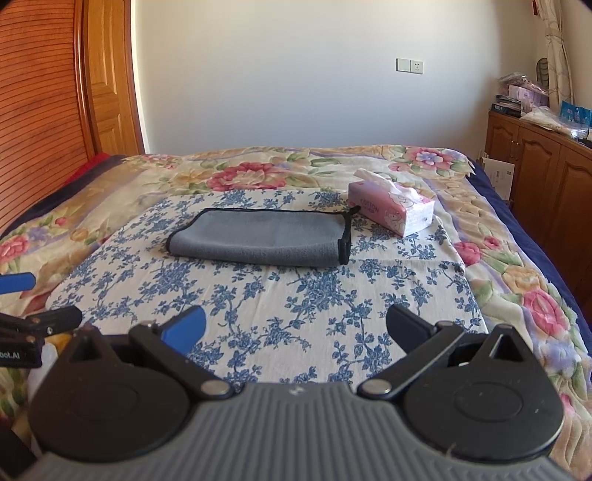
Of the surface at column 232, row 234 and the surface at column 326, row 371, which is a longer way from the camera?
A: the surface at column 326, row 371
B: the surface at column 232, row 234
B

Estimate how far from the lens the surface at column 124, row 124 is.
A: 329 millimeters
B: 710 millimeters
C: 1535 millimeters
C

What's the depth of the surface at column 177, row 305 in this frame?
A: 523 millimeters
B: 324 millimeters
B

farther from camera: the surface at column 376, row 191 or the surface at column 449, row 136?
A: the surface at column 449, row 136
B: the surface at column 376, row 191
A

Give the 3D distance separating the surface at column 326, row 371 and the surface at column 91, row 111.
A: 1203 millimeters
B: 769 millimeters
A

